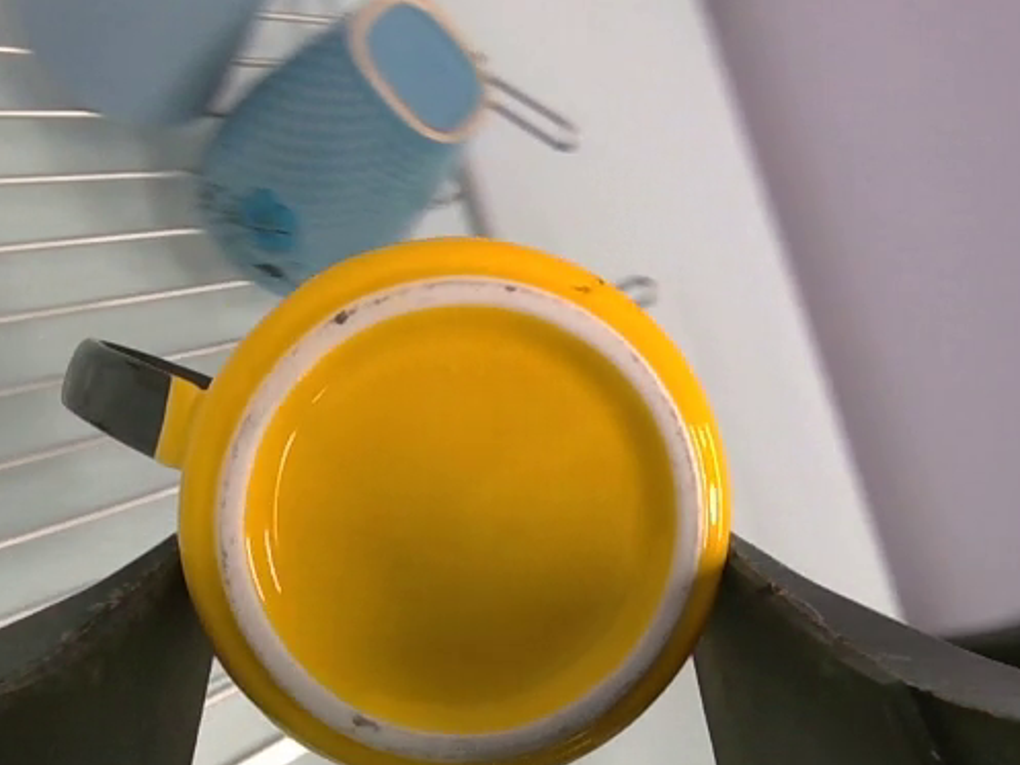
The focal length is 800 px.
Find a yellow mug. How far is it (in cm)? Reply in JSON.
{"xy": [452, 526], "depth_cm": 11.8}
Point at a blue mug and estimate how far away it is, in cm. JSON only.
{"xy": [134, 27], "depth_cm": 25.7}
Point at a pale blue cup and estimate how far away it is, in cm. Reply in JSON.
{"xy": [339, 150], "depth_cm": 26.0}
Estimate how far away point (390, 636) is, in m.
0.12
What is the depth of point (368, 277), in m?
0.11
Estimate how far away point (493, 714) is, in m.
0.12
